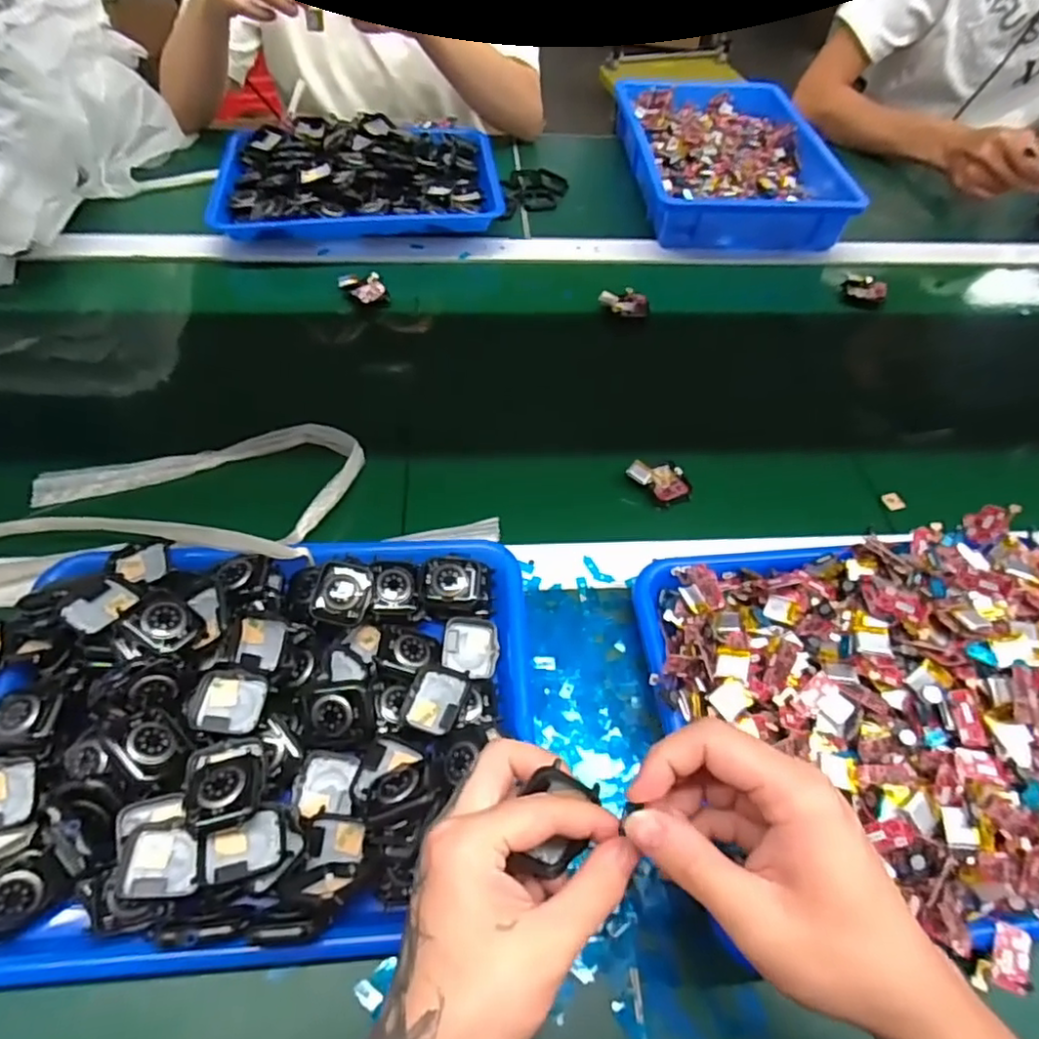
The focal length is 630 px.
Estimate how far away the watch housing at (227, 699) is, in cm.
38.9
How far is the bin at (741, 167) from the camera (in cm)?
83.8
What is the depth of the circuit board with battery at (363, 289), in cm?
67.4
